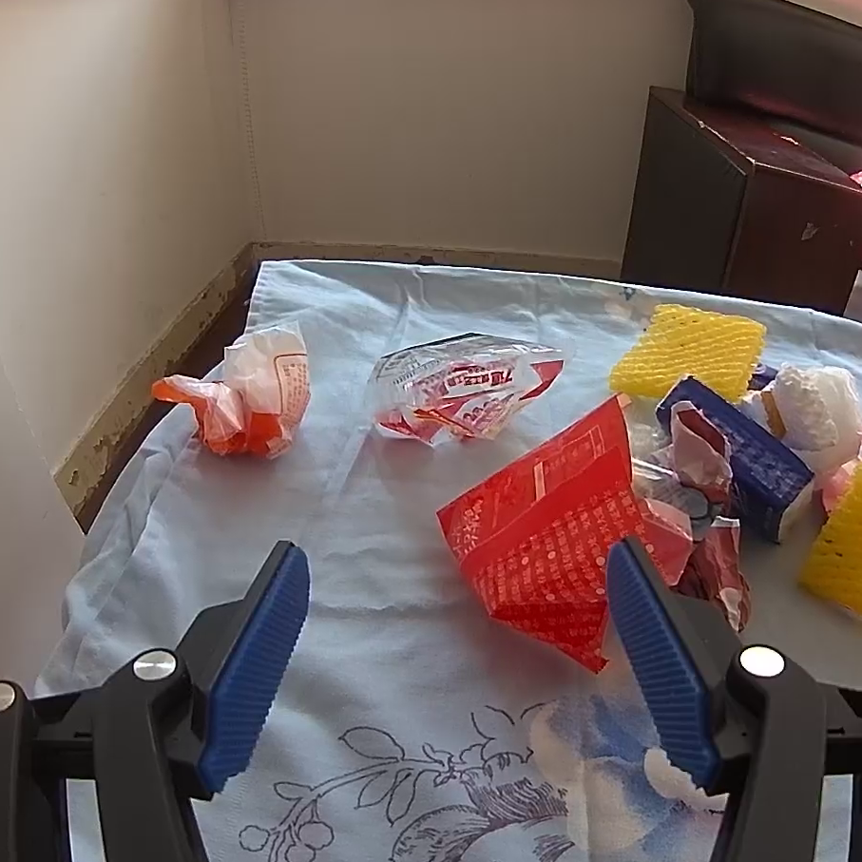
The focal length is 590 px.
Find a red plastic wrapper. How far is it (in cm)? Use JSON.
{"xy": [464, 385], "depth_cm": 27.4}
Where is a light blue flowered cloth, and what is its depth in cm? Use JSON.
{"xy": [458, 810], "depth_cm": 14.4}
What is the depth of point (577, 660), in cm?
17.5
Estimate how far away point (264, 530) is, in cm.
23.1
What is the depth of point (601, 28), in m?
1.031
